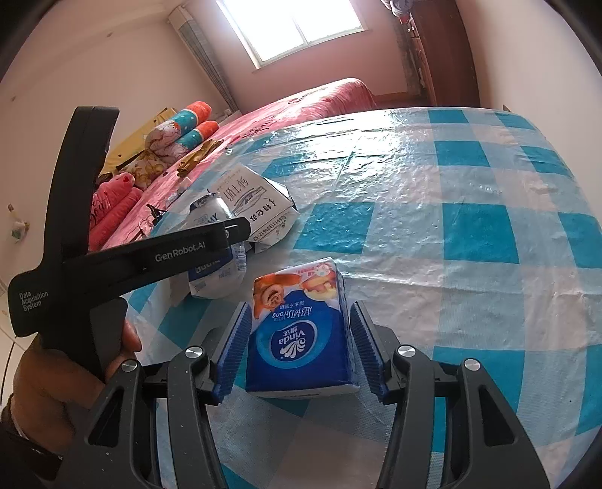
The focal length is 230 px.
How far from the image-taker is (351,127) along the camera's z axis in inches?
12.18

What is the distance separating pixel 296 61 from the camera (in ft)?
6.59

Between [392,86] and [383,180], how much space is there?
252.8 cm

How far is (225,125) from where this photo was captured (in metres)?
1.95

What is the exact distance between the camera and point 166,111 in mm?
2041

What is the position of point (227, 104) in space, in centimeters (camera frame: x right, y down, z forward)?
(-103.6, -198.8, 262.0)

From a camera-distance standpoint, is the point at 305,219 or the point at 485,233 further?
the point at 305,219

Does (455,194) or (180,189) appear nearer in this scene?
(455,194)

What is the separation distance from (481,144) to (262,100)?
306.9 centimetres

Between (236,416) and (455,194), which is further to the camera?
(455,194)

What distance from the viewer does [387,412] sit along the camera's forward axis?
3.44 inches

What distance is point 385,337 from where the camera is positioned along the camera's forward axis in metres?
0.08

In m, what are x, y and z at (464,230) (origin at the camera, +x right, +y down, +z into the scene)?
(0.113, -0.013, 0.133)

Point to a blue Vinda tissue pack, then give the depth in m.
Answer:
(301, 339), 0.102 m

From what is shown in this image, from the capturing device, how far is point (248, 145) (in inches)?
17.48

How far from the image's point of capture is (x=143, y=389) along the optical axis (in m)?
0.06

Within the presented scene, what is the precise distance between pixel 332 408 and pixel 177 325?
156mm

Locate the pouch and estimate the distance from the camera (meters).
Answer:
(215, 275), 0.172 meters

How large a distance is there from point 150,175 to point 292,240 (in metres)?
2.13
